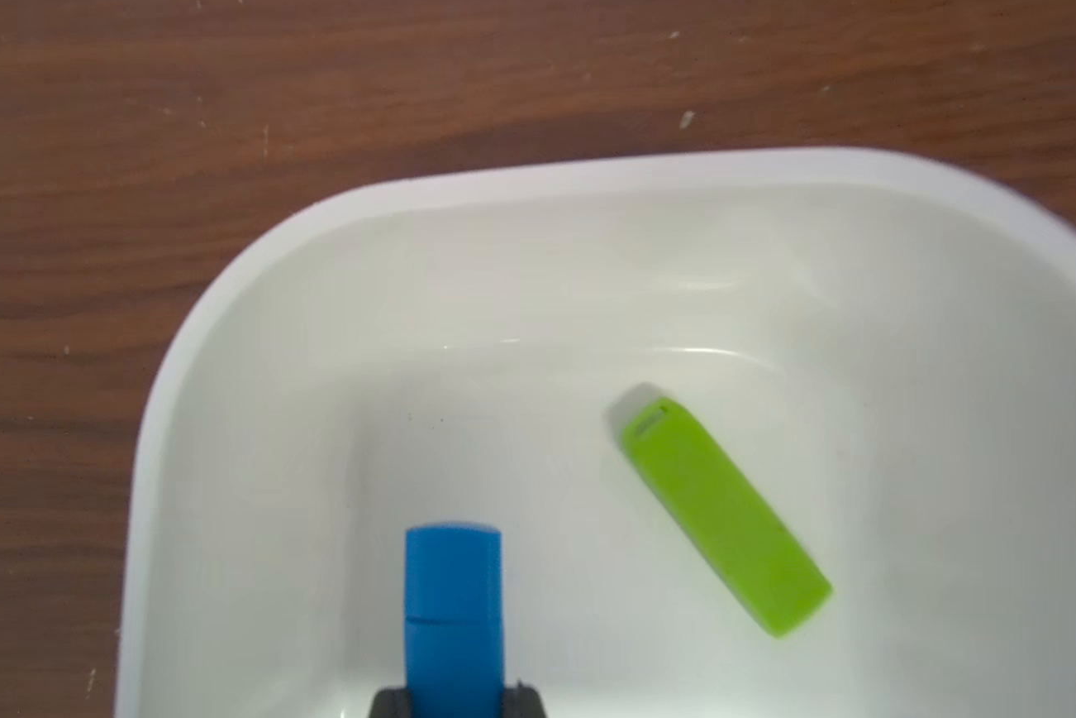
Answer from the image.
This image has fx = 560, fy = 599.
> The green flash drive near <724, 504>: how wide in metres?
0.020 meters.
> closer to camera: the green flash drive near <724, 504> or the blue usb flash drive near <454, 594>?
The blue usb flash drive.
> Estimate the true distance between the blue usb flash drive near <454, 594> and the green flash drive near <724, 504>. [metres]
0.085 meters.
